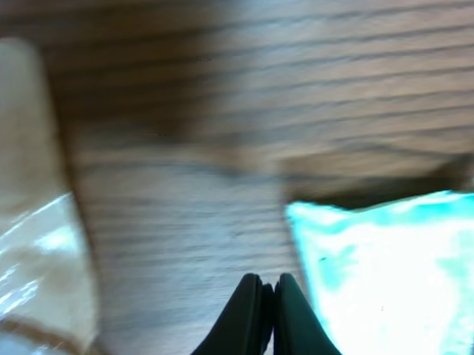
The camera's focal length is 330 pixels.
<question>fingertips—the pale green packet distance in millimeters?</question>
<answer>61 millimeters</answer>
